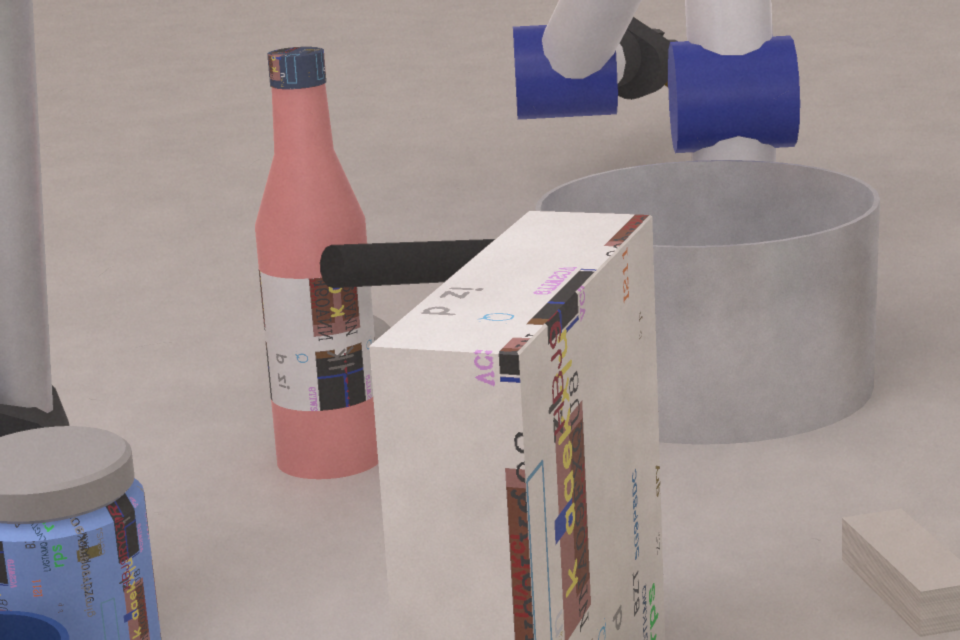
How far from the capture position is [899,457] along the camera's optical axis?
1.073 meters

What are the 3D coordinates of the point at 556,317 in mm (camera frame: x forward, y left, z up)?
(698, -27, 1)

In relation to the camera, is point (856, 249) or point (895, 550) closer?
point (895, 550)

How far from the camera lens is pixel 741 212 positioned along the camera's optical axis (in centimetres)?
125.8

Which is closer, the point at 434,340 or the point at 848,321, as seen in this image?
the point at 434,340

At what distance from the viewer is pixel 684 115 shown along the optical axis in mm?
1287

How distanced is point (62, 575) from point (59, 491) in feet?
0.109

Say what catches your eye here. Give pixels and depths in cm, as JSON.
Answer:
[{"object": "pot", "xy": [719, 305], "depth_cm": 107.8}]

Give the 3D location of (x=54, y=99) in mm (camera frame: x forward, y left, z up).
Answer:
(2184, 468, 243)

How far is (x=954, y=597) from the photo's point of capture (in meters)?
0.873

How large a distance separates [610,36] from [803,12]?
100.6cm

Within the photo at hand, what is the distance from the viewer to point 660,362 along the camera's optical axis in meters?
1.097

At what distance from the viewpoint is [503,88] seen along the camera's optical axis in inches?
82.72

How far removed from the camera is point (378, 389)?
682 millimetres

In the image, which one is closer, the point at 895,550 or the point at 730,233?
the point at 895,550

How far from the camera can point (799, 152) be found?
1.752 meters

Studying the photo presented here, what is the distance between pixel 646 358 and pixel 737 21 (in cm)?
52.2

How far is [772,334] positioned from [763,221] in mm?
181
